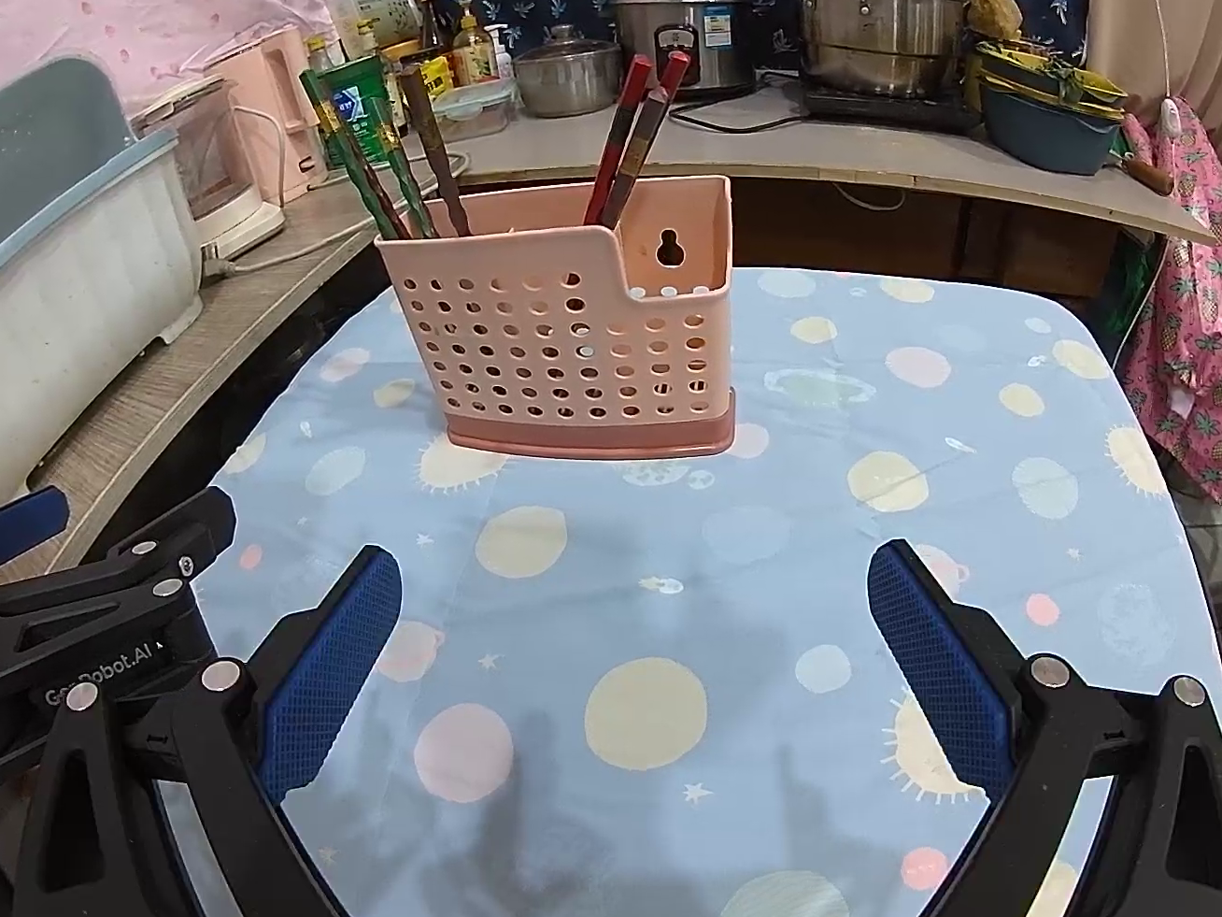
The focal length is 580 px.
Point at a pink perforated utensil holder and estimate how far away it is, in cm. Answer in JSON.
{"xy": [565, 343], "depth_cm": 29.7}
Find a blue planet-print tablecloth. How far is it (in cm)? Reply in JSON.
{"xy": [773, 528], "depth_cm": 28.9}
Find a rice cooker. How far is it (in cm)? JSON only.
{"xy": [687, 19], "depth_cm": 78.2}
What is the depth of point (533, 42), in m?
1.15
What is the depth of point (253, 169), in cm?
59.1
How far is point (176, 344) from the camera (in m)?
0.41
